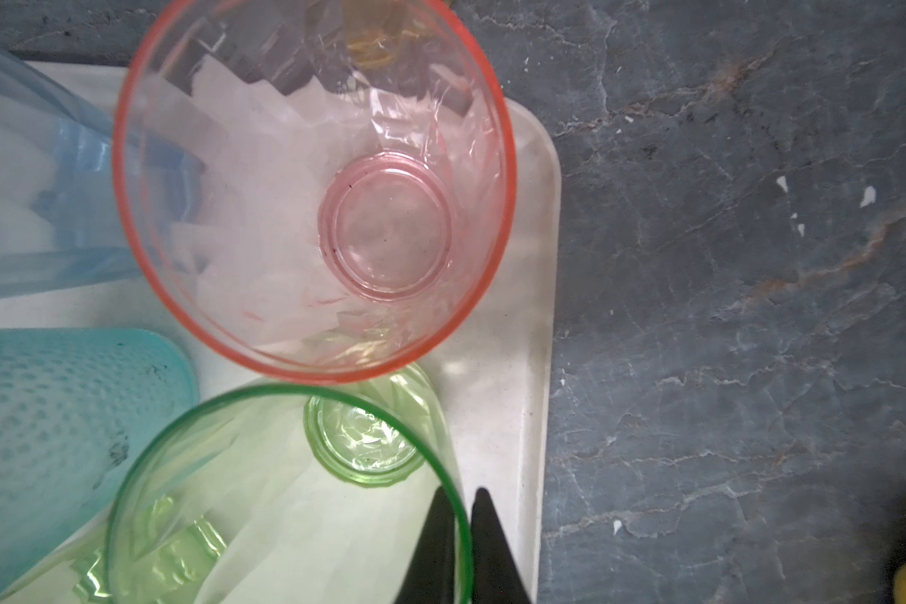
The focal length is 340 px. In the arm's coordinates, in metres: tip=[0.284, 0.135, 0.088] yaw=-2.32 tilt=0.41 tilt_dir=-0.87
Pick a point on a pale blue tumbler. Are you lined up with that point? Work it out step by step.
Pale blue tumbler: at (93, 389)
Going straight down, the gripper lands at: (470, 502)
Error right in the picture ≈ -0.126 m
Error up in the picture ≈ 0.022 m
Picture right, in the arm's axes = (cos(yaw), sin(yaw)) = (cos(-2.32), sin(-2.32)) = (-0.681, -0.732)
Picture up, in the arm's axes = (-sin(yaw), cos(yaw)) = (0.732, -0.681)
Move = error right * picture right + error up * picture up = -0.126 * (-0.681, -0.732) + 0.022 * (0.732, -0.681) = (0.102, 0.077) m
Goal = tip + move = (0.284, 0.135) + (0.102, 0.077) = (0.386, 0.212) m
Distance to move = sqrt(0.102^2 + 0.077^2) = 0.128 m
Lined up (within 0.02 m)? 0.128 >= 0.02, so no
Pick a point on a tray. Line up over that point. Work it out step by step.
Tray: at (487, 368)
Going straight down, the gripper lands at: (470, 502)
Error right in the picture ≈ 0.013 m
Error up in the picture ≈ 0.017 m
Picture right, in the arm's axes = (cos(yaw), sin(yaw)) = (cos(-2.32), sin(-2.32)) = (-0.681, -0.732)
Picture up, in the arm's axes = (-sin(yaw), cos(yaw)) = (0.732, -0.681)
Move = error right * picture right + error up * picture up = 0.013 * (-0.681, -0.732) + 0.017 * (0.732, -0.681) = (0.004, -0.021) m
Goal = tip + move = (0.284, 0.135) + (0.004, -0.021) = (0.288, 0.114) m
Distance to move = sqrt(0.004^2 + (-0.021)^2) = 0.021 m
Lined up before the move (within 0.02 m)? 0.021 >= 0.02, so no
